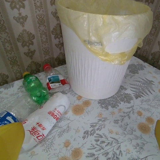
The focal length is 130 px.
- does the gripper need to shift left to line up with the bin at 95,73
- no
- What advance is still needed to bring the fingertips level with the bin at 95,73?
- 0.294 m
